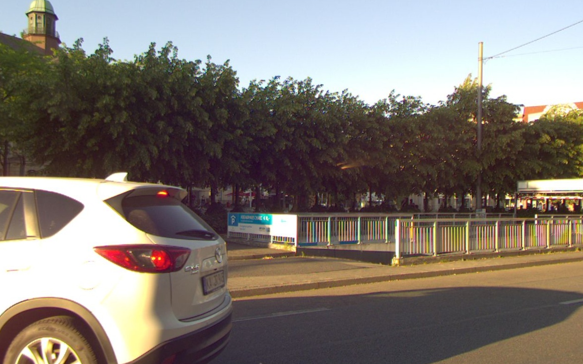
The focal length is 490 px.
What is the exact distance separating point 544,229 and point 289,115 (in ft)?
40.1

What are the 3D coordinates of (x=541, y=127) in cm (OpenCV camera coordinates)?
(1524, -321, 3236)

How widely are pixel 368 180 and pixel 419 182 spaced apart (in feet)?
12.6

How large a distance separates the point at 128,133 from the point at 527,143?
81.7 ft

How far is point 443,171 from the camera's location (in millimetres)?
29705

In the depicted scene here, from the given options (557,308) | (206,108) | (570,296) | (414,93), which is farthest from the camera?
(414,93)

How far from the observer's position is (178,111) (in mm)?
19886

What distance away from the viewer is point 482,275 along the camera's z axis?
36.6 ft

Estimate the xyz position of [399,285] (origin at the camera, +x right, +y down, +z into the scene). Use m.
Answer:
(2.00, 1.88, 9.47)

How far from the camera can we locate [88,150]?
17041mm

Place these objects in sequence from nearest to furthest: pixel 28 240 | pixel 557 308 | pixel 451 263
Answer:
pixel 28 240 → pixel 557 308 → pixel 451 263

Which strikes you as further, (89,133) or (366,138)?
(366,138)

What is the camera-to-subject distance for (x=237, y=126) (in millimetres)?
22934

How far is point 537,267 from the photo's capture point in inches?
507

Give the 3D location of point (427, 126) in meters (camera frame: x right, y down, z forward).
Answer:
(7.78, -3.11, 29.71)

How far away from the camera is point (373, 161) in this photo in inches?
1094

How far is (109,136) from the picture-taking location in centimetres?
1716

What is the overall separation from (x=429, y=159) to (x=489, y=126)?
396 cm

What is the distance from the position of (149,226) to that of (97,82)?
49.1 ft

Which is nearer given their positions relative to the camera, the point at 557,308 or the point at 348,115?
the point at 557,308

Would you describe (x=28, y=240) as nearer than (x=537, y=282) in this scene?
Yes

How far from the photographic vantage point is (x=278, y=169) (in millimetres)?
24905

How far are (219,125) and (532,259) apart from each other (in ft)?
43.7
